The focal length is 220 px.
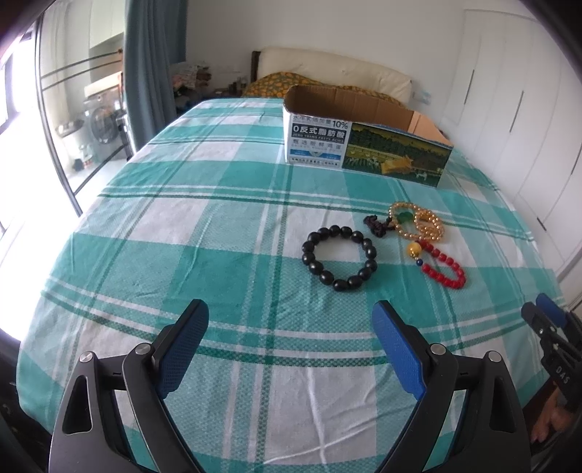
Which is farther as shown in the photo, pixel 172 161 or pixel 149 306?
pixel 172 161

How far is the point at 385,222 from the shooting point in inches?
9.50

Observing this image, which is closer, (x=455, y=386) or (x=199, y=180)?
(x=455, y=386)

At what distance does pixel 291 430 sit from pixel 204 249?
169 millimetres

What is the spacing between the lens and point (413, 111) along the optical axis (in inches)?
15.38

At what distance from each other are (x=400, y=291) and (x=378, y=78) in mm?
2485

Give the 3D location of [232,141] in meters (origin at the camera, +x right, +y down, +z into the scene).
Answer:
(-0.101, -0.180, 0.368)

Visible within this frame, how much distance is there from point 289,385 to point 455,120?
3052 millimetres

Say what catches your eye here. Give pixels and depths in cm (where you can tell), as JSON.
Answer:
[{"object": "yellow bead", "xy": [414, 250], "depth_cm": 20.7}, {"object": "black bead bracelet", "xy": [340, 258]}, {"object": "dark tassel", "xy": [378, 226], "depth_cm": 22.7}, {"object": "open cardboard box", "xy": [364, 135], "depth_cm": 27.8}]

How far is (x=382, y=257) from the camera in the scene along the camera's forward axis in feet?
0.695

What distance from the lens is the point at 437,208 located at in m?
0.285

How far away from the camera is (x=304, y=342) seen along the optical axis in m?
0.150

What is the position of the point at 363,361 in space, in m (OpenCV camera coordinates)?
(0.054, 0.088, 0.142)

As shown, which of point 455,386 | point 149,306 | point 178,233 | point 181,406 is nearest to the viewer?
point 455,386

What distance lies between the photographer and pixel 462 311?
0.558 feet

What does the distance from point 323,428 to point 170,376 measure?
0.352ft

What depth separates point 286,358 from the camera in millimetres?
142

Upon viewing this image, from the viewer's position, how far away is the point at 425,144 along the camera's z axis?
0.892 feet
